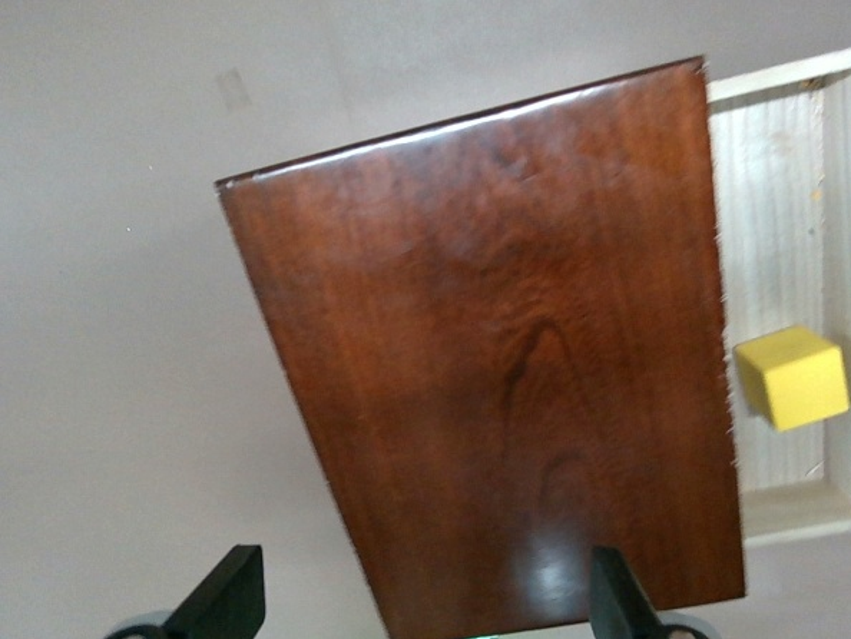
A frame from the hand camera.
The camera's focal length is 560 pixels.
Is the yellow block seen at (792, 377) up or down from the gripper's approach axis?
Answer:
Up
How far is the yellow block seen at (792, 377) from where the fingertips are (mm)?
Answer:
About 299mm
